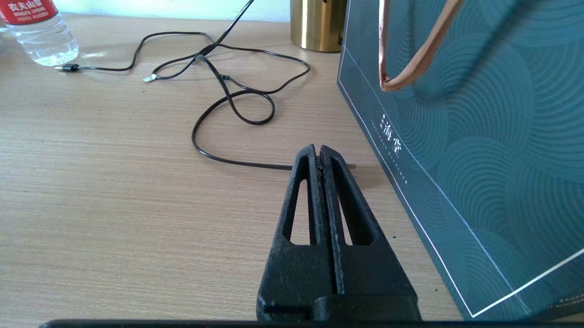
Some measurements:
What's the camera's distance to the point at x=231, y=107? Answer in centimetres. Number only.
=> 39.1
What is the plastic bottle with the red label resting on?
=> The bottle is resting on the wooden table.
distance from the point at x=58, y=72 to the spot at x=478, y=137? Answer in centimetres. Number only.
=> 56.9
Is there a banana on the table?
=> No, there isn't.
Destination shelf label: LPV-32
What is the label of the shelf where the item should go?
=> LPV-32
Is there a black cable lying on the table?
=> Yes, a thin black cable is lying on the table.
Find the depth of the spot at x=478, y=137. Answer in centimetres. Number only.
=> 17.8
